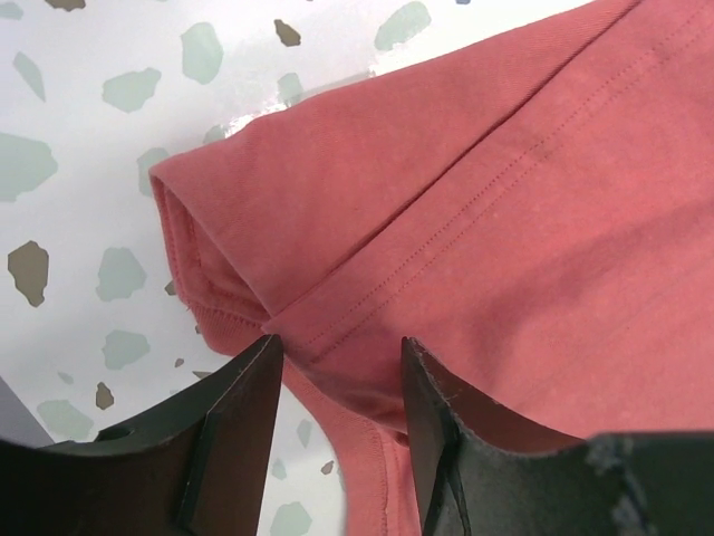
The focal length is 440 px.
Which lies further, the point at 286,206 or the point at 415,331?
the point at 415,331

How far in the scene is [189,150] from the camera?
0.516ft

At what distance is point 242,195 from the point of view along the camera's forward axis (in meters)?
0.14

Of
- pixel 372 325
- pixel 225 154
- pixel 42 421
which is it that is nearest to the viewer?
pixel 225 154

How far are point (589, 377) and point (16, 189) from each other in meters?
0.25

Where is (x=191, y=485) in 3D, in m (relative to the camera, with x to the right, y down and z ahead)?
(-0.027, 0.034, 0.068)

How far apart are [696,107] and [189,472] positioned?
0.656ft

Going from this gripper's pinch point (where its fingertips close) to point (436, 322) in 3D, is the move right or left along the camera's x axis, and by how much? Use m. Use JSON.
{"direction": "right", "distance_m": 0.037}

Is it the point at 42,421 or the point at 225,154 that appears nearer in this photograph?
the point at 225,154

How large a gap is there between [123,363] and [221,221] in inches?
3.47

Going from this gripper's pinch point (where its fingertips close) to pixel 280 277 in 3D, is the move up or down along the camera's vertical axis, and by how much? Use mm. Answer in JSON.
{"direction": "up", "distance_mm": 22}

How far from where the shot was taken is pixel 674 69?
0.15m

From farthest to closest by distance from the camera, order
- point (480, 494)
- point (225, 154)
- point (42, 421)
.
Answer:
point (42, 421)
point (225, 154)
point (480, 494)

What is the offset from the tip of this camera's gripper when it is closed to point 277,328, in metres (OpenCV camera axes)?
(-0.024, -0.003, 0.015)

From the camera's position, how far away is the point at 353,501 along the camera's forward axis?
0.703 ft

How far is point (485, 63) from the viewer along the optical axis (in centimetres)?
14.8

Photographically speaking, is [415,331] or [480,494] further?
[415,331]

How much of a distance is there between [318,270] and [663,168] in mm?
140

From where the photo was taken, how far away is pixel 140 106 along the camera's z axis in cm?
15.1

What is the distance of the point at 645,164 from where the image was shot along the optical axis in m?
0.17

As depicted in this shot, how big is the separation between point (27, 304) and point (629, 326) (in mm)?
255

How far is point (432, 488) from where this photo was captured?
3.39 inches

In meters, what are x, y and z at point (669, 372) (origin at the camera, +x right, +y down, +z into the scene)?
(0.144, 0.048, 0.203)

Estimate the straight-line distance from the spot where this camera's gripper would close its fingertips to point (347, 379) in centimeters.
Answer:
2.7

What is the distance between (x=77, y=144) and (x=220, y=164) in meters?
0.06

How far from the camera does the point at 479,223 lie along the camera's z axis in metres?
0.16

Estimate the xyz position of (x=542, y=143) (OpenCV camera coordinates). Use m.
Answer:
(0.066, -0.047, 0.160)
